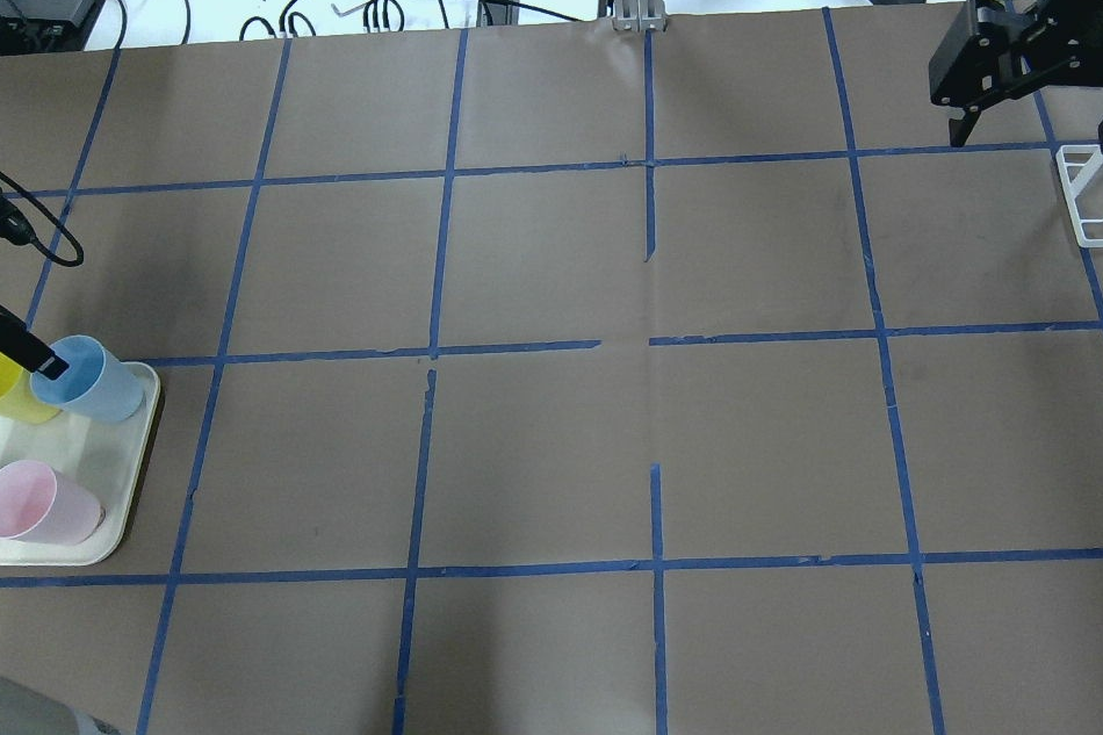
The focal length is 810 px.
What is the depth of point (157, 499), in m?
0.840
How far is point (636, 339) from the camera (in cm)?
88.4
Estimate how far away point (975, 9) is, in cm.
42.3
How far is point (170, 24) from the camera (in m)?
1.233
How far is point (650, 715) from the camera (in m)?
0.724
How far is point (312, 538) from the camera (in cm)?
81.3
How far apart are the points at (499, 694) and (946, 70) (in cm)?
62.9
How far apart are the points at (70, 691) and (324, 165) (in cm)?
62.1
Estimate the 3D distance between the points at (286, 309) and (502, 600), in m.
0.424
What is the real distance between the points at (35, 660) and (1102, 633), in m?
1.007
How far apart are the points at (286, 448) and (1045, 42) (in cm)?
77.4
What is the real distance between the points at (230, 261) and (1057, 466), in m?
0.933
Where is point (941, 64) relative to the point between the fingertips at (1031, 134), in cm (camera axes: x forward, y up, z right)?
-4.3, 2.9, -7.3
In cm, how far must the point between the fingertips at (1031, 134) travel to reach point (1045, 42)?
9.8
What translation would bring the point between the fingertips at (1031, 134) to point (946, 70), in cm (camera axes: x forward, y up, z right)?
-6.0, 1.9, -7.6
